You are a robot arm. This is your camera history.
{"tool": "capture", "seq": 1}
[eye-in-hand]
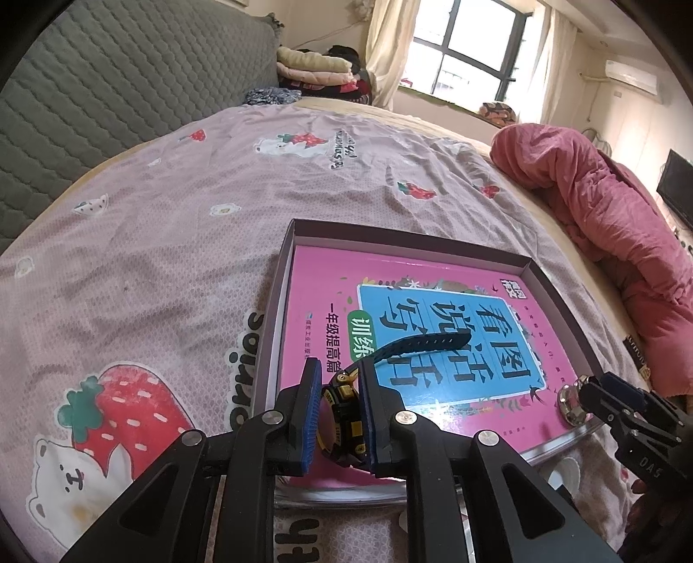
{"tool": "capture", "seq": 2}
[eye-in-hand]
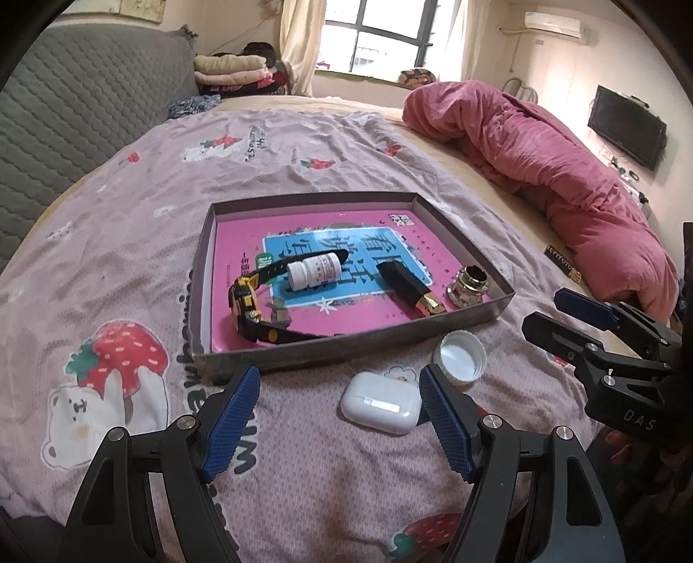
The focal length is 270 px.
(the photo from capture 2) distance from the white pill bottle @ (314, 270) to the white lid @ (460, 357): 15.7 cm
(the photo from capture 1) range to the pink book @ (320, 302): 21.1 cm
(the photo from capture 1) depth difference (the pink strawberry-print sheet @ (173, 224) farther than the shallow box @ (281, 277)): 4.1 cm
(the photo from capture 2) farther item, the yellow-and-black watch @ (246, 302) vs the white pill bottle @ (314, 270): the white pill bottle
